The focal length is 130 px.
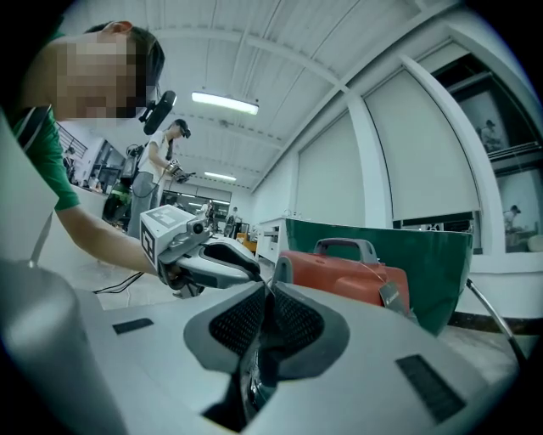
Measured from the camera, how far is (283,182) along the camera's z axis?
2991mm

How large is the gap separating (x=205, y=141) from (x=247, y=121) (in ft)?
4.80

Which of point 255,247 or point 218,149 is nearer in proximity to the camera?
point 255,247

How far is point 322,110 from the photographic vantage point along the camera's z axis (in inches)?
70.00

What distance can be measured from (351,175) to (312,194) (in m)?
0.79

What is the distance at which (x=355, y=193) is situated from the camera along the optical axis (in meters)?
1.38

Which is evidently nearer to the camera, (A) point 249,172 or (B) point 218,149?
(B) point 218,149

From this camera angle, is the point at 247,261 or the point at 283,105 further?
the point at 283,105

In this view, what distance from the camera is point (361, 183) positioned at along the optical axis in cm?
130.3

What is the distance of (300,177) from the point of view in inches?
103.28

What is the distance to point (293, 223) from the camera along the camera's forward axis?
869 millimetres

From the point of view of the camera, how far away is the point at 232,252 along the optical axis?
17.1 centimetres

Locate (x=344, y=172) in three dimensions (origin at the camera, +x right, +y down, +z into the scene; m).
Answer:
(0.981, -0.655, 1.580)

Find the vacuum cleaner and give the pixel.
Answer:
(339,274)

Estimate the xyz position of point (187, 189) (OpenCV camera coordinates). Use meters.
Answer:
(-3.510, -1.307, 4.703)

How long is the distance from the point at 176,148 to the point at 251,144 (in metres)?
2.48

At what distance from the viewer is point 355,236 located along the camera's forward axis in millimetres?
507

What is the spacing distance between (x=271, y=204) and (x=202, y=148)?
273.8 cm
